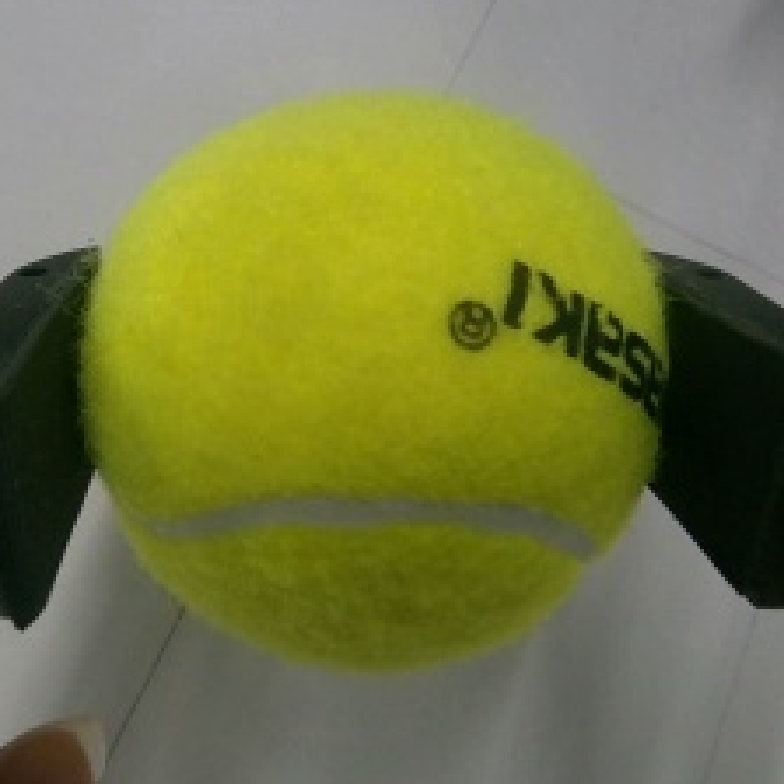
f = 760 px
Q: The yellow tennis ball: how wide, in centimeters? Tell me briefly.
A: Edge to edge, the yellow tennis ball spans 6.8 cm.
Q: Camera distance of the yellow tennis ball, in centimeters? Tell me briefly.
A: The z-distance from the camera to the yellow tennis ball is 7.5 cm.
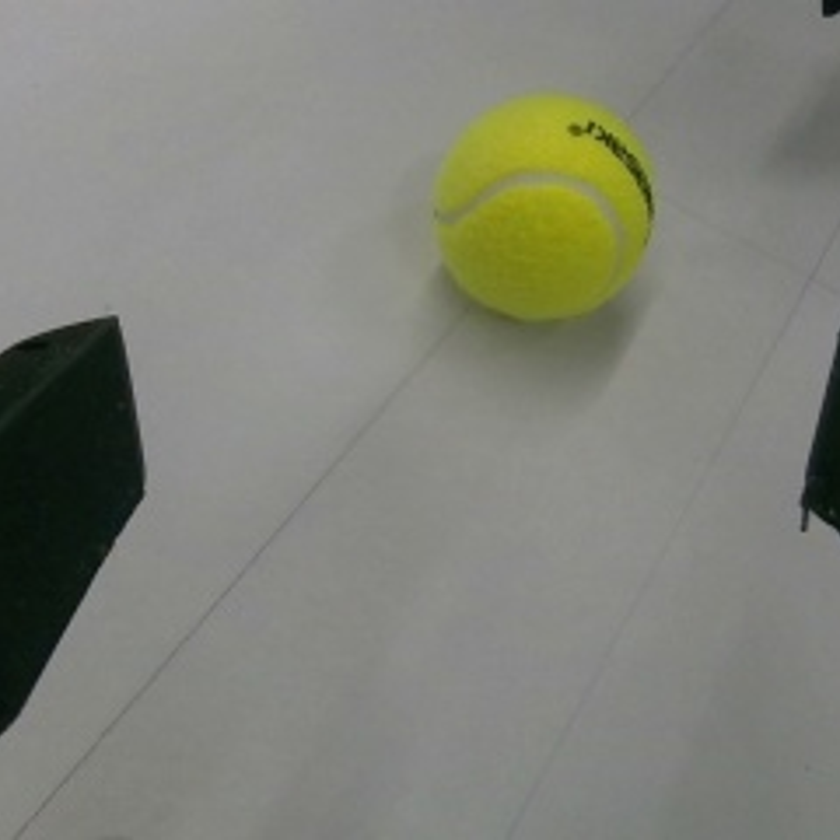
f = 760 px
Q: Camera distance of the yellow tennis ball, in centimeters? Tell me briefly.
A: The z-distance from the camera to the yellow tennis ball is 20.4 cm.
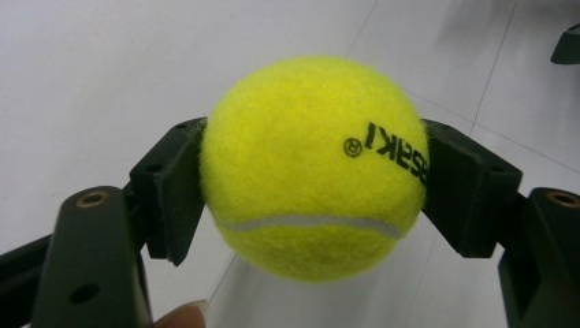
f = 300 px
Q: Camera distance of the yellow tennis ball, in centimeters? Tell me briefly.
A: The z-distance from the camera to the yellow tennis ball is 7.6 cm.
